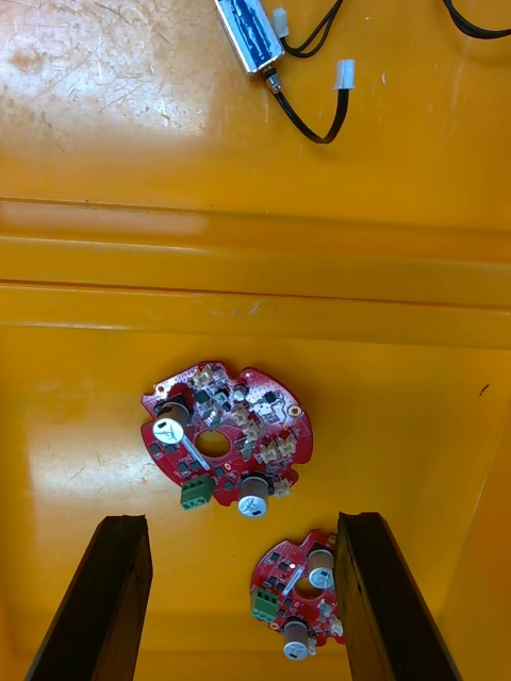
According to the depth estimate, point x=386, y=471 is 0.25m from the camera.
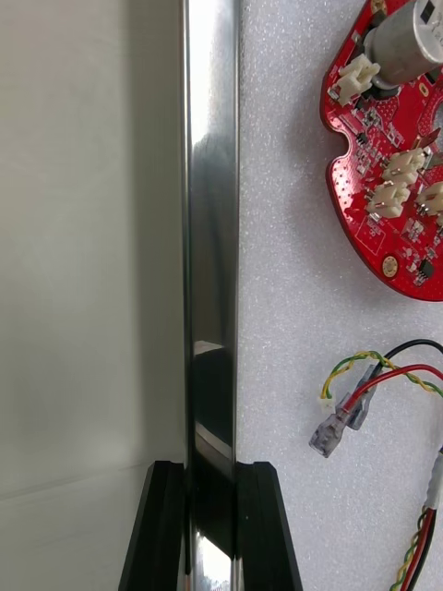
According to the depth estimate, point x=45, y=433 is 0.11m from the camera.
